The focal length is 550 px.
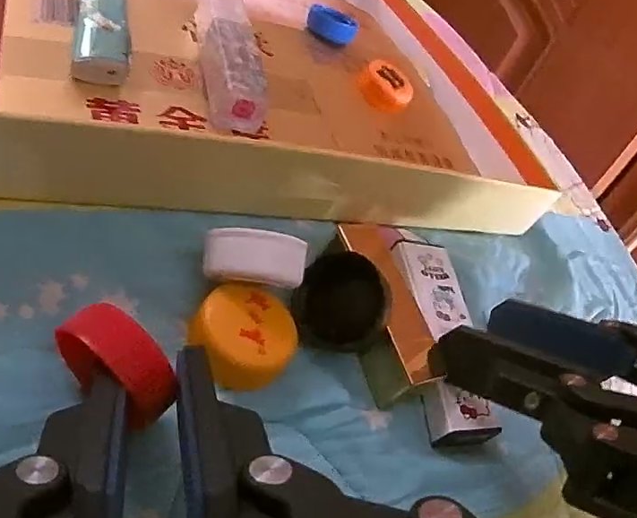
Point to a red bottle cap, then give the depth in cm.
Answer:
[117,363], 10.4 cm

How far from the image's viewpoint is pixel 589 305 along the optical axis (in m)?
0.288

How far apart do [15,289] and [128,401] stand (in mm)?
52

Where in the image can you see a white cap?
(253, 255)

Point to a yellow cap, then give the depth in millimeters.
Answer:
(245, 334), 147 millimeters

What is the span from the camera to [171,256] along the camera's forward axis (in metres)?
0.163

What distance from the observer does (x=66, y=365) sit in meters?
0.116

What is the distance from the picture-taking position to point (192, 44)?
23.8 cm

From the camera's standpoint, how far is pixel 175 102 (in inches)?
8.22

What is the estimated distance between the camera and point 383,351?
6.66 inches

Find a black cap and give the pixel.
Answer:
(346, 303)

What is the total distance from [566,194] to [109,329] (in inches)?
13.82

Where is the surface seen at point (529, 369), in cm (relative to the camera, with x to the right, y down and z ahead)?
(6.5, 3.3, 15.5)

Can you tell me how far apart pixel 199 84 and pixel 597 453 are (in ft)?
0.659

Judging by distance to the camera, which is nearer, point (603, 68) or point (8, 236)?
point (8, 236)

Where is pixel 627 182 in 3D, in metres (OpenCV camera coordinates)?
(0.425, -0.089, 0.652)

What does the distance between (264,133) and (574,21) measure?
2.031 ft

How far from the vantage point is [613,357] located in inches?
7.09

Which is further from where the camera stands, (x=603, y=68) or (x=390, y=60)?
(x=603, y=68)

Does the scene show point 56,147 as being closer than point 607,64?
Yes

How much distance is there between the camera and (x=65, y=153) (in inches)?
5.42
